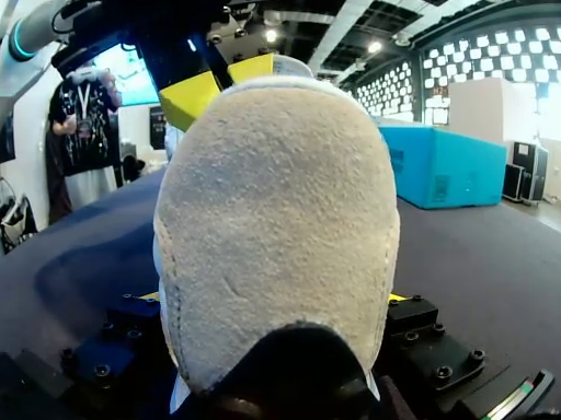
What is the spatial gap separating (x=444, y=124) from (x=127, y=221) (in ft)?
21.185

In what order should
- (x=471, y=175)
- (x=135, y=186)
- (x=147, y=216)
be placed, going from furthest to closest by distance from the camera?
(x=135, y=186), (x=471, y=175), (x=147, y=216)

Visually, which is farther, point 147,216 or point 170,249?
point 147,216

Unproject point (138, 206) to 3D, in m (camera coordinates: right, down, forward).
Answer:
(-0.250, -0.005, 0.353)

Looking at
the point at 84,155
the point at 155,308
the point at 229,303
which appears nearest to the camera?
the point at 229,303

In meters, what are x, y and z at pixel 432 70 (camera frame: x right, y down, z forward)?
(4.081, -3.641, 4.295)

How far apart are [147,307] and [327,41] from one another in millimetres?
6594

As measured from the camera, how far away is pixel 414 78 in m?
4.901

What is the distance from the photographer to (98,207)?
338 mm

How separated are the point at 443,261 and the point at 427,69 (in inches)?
269.29

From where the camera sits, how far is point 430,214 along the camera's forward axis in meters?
0.326

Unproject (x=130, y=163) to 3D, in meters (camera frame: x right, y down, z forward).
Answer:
(-2.293, -0.697, 2.952)

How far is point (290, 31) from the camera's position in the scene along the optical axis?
4.722m

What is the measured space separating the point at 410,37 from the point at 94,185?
6.981 meters

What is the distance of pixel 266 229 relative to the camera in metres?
0.052

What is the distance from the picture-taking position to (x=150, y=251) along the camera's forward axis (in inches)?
8.45

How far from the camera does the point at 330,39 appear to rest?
4.668 metres

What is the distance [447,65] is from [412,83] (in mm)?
1342

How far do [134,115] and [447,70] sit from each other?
7.119 meters

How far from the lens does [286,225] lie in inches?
2.06

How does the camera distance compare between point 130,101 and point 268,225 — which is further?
point 130,101

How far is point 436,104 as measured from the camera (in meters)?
4.522

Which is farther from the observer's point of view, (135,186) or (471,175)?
(135,186)
